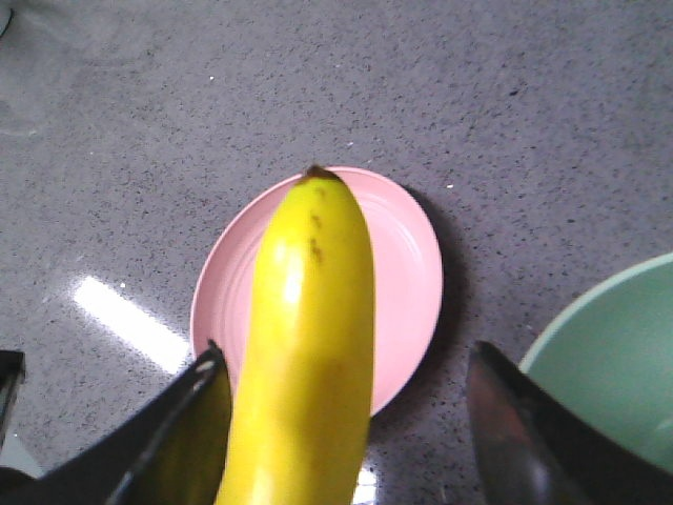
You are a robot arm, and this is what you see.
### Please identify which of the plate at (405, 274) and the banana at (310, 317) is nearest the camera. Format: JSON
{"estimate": "banana"}

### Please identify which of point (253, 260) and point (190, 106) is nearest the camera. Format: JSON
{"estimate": "point (253, 260)"}

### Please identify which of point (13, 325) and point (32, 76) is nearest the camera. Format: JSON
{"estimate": "point (13, 325)"}

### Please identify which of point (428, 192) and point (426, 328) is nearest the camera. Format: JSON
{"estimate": "point (426, 328)"}

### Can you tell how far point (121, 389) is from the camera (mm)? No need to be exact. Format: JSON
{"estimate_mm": 419}

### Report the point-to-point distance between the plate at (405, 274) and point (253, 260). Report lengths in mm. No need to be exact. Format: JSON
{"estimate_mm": 132}

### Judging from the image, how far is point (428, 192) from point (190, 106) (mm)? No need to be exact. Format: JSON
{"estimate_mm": 302}

